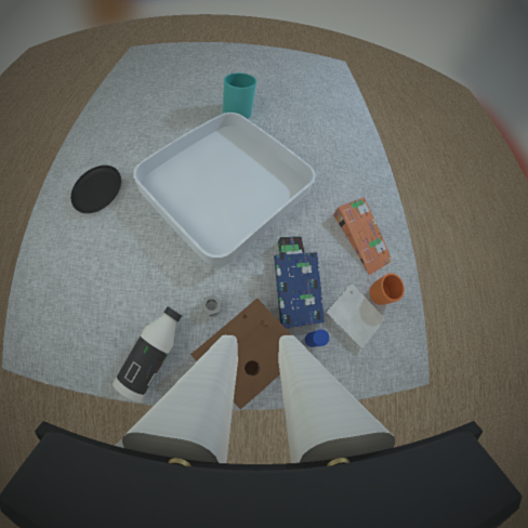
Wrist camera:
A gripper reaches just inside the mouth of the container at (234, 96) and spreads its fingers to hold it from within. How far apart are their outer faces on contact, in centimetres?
approx. 7 centimetres
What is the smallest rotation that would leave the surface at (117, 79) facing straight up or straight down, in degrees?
approx. 0°
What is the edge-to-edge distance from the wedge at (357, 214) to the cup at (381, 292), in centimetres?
approx. 2 centimetres
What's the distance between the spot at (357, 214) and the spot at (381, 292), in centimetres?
approx. 18 centimetres
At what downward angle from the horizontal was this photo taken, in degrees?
approx. 69°
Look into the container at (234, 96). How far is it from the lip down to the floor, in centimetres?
approx. 10 centimetres
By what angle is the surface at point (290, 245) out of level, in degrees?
approx. 0°
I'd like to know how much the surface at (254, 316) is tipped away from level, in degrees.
approx. 1°
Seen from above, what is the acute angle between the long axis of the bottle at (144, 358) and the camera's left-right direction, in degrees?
approx. 62°
